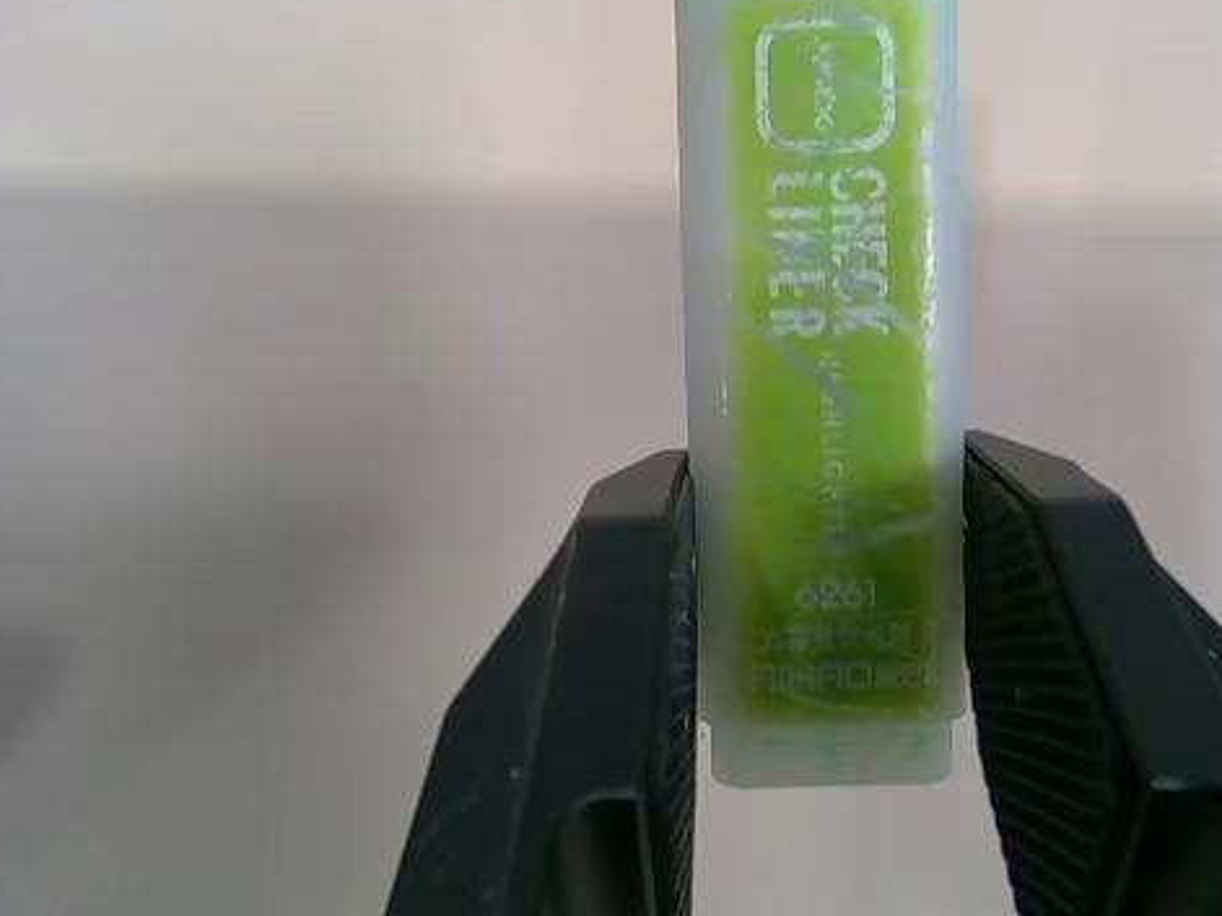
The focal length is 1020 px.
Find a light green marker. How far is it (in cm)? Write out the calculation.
Location: (821, 367)
Endpoints: (687, 292), (962, 287)
Span in the image = √((962 − 687)² + (292 − 287)²) = 275 px
Actual span ≈ 2.3 cm
Depth = focal length × actual span / span in the image = 1020 × 2.3 / 275 = 8.5 cm
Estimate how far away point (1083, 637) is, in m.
0.064
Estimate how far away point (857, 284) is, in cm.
8.3
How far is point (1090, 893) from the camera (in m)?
0.062
